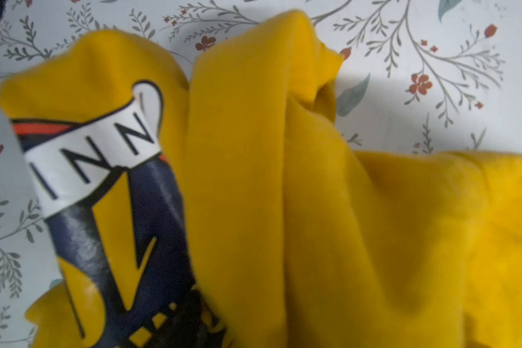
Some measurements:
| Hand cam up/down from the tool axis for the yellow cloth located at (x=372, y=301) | Up. |
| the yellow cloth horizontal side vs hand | Right. |
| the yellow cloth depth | 5.4 centimeters. |
